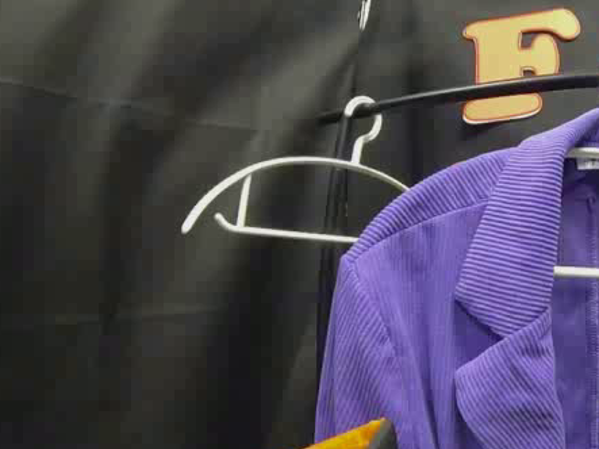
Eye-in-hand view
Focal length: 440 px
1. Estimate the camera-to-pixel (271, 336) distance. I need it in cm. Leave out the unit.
91.8
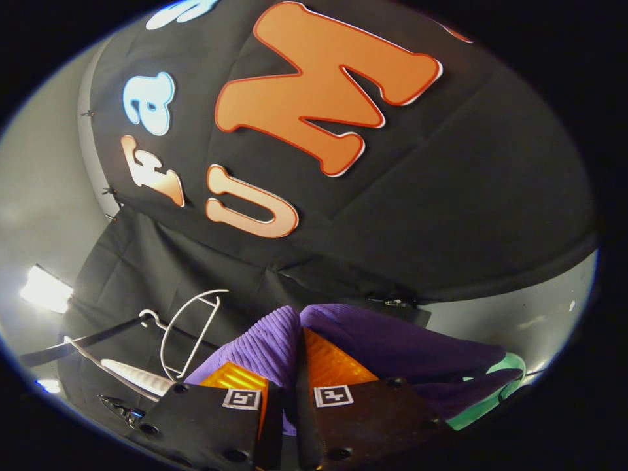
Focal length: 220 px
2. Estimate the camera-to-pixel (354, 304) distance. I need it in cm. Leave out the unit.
108.8
